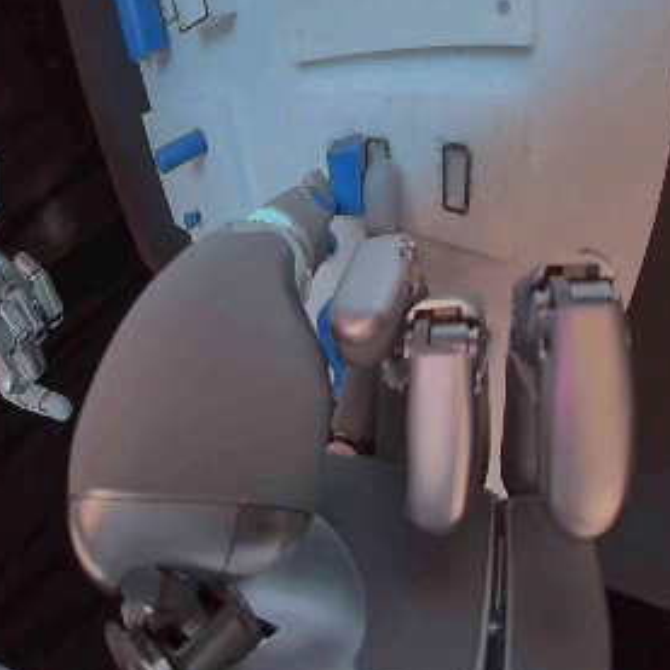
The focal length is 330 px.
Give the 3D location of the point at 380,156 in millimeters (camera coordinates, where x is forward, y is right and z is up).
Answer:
(133, 20, 61)

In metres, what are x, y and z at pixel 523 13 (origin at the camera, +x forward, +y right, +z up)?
(0.076, 0.064, 0.080)

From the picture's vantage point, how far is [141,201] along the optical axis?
37.6 cm

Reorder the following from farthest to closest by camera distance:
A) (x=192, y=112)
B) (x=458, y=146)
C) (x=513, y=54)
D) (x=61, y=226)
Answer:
(x=61, y=226) > (x=192, y=112) > (x=458, y=146) > (x=513, y=54)

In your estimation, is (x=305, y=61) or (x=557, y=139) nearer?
(x=557, y=139)

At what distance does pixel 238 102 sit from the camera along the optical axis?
0.181m

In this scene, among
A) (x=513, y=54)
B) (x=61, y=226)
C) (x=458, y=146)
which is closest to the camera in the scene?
(x=513, y=54)

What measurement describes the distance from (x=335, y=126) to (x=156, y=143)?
8.10 inches

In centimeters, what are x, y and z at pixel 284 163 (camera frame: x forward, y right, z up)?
(18.4, -3.0, 8.1)

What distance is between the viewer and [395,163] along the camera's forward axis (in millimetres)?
135

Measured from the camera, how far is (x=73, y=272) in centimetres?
91.4

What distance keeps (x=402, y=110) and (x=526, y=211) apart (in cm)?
6.1

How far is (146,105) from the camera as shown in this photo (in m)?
0.264

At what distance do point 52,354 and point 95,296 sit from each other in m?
0.236

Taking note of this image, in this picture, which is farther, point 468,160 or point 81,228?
point 81,228

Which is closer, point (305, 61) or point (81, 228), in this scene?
point (305, 61)

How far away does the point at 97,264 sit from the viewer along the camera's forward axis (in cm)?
96.9

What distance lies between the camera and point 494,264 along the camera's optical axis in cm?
13.8

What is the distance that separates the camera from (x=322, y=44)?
0.405 feet

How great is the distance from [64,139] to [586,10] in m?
1.155

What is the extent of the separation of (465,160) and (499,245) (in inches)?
1.25

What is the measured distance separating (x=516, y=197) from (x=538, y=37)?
4.9cm

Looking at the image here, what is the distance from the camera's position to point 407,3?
0.310 feet
